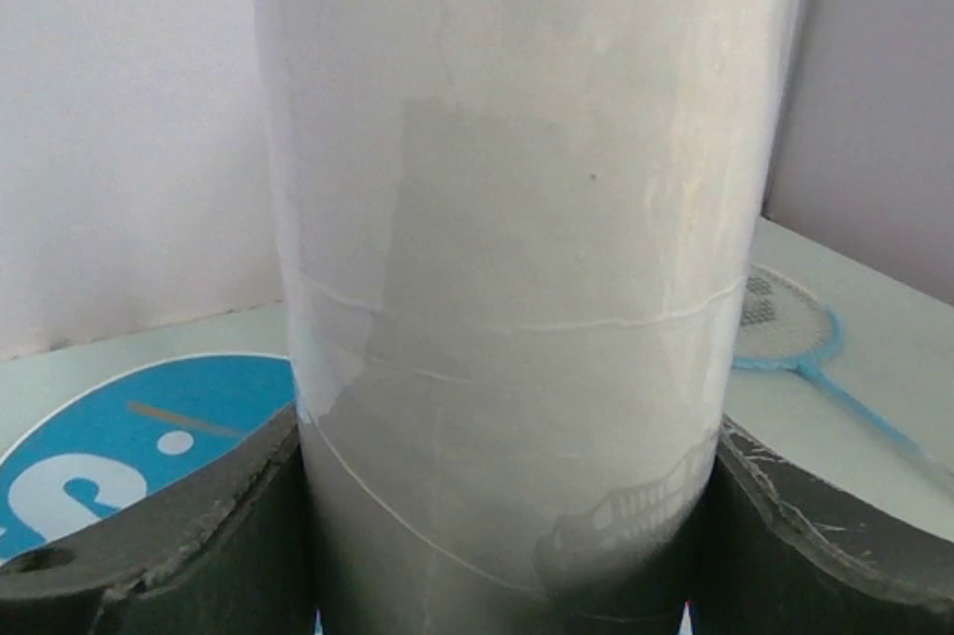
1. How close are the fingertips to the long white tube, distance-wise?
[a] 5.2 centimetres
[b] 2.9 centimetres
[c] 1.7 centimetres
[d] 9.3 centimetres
[d] 9.3 centimetres
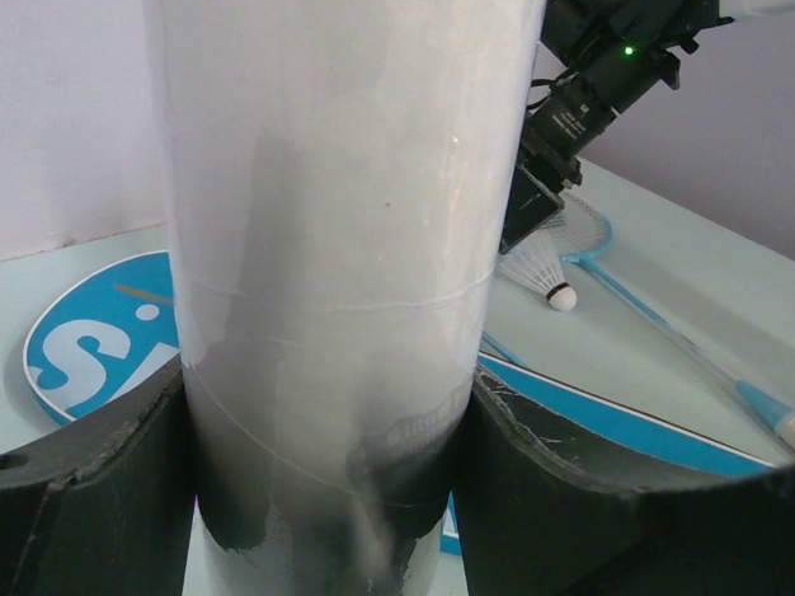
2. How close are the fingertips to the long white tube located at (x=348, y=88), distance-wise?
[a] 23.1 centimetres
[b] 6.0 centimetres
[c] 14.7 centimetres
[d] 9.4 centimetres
[d] 9.4 centimetres
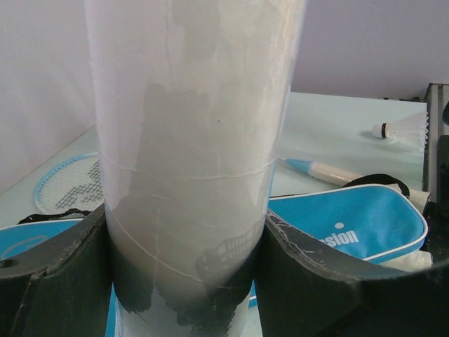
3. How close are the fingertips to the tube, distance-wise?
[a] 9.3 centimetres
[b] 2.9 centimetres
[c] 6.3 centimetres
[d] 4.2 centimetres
[a] 9.3 centimetres
